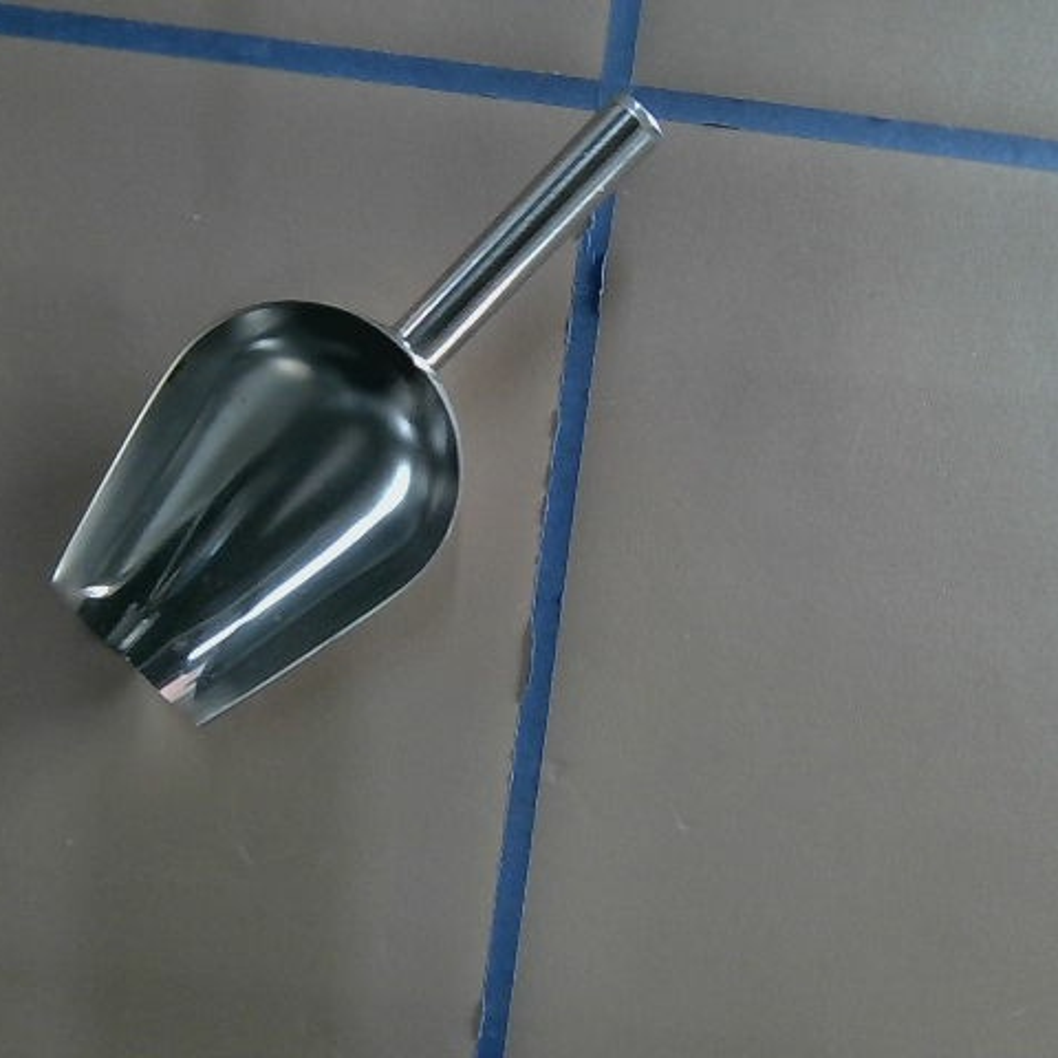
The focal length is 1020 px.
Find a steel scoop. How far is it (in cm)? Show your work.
Location: (281, 486)
Edges: (115, 648), (648, 115)
Span in the image = √((648 - 115)² + (648 - 115)²) = 754 px
Actual span ≈ 23.5 cm
Distance from the camera = focal length · actual span / span in the image = 1020 · 23.5 / 754 = 31.8 cm
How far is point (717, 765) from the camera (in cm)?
35.6
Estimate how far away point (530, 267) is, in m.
0.30
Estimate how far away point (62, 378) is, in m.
0.34
